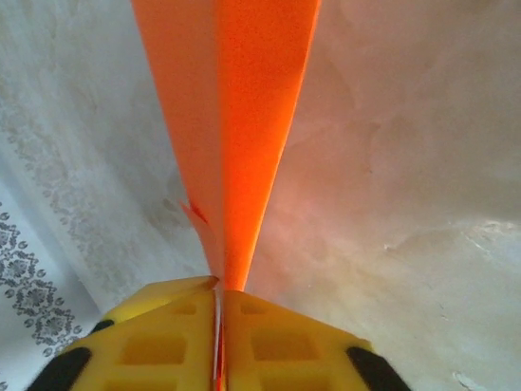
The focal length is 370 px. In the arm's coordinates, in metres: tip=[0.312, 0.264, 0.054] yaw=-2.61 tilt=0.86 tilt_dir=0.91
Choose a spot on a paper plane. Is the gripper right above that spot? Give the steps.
Paper plane: pixel (236, 78)
Where the gripper would land: (323, 215)
Error right in the image: about -0.030 m
Error up in the image: about 0.038 m
Image right, in the arm's axes = (cos(yaw), sin(yaw)) = (cos(-2.61), sin(-2.61)) = (-0.862, -0.507)
Image up, in the arm's axes = (-sin(yaw), cos(yaw)) = (0.507, -0.862)
Move = error right * image right + error up * image up = -0.030 * (-0.862, -0.507) + 0.038 * (0.507, -0.862) = (0.045, -0.018) m
Goal = tip + move = (0.312, 0.264) + (0.045, -0.018) = (0.357, 0.246) m
Distance to move = sqrt(0.045^2 + (-0.018)^2) = 0.048 m
Lined up (within 0.02 m)? 0.048 >= 0.02, so no
